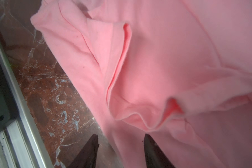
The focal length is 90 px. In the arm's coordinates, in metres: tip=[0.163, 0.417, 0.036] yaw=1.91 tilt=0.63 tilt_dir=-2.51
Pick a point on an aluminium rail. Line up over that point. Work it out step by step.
Aluminium rail: at (18, 102)
Going straight down, the gripper lands at: (123, 130)
Offset right in the image ≈ -0.167 m
Offset up in the image ≈ 0.032 m
Image right, in the arm's axes = (cos(yaw), sin(yaw)) = (cos(1.91), sin(1.91)) = (-0.333, 0.943)
Image up, in the arm's axes = (-sin(yaw), cos(yaw)) = (-0.943, -0.333)
Move = offset right × image right + offset up × image up = -0.167 × (-0.333, 0.943) + 0.032 × (-0.943, -0.333) = (0.025, -0.168) m
New position = tip + move = (0.163, 0.417) + (0.025, -0.168) = (0.188, 0.249) m
Length of the move = √(0.025² + (-0.168)²) = 0.170 m
Lined up to begin with (within 0.02 m)? 0.170 ≥ 0.02, so no
